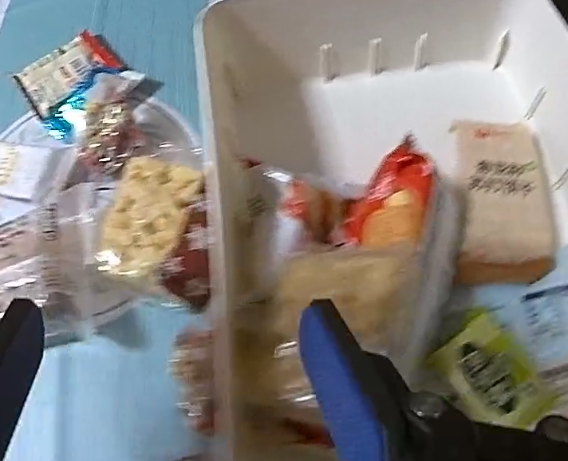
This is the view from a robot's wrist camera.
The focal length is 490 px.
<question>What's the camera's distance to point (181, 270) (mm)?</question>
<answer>I'd say 270 mm.</answer>
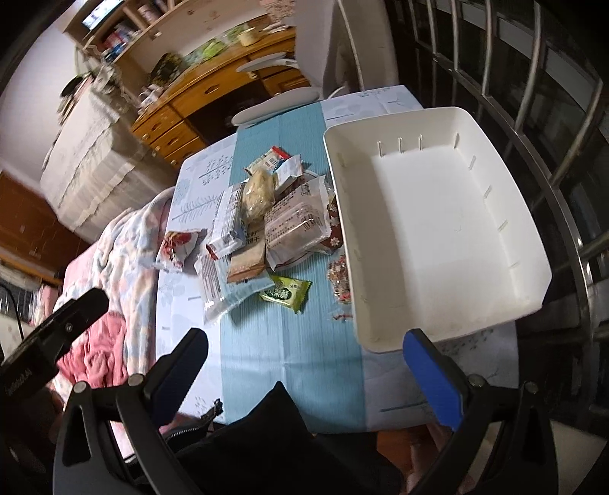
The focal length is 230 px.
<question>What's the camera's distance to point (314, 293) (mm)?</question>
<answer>I'd say 339 mm.</answer>
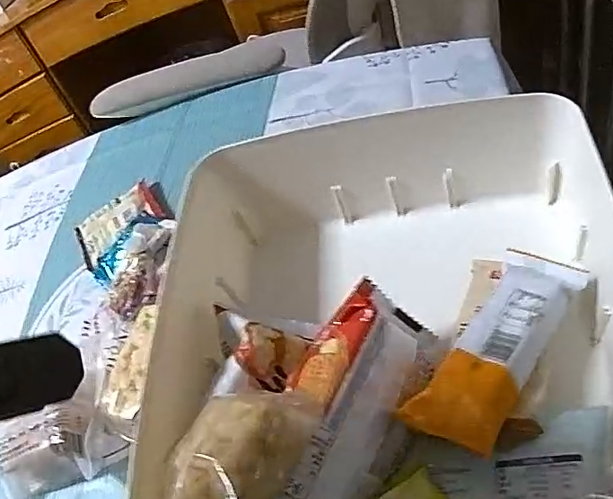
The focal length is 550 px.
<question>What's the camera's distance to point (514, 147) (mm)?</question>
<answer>I'd say 340 mm.</answer>
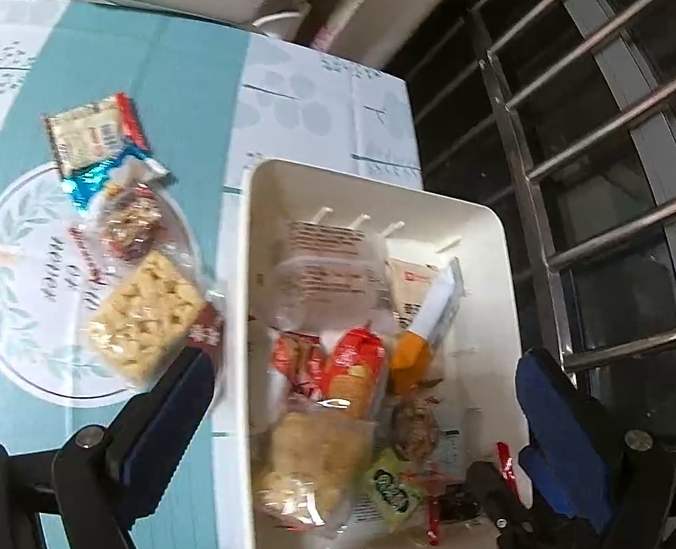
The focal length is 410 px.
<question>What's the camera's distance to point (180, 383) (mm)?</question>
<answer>I'd say 95 mm.</answer>
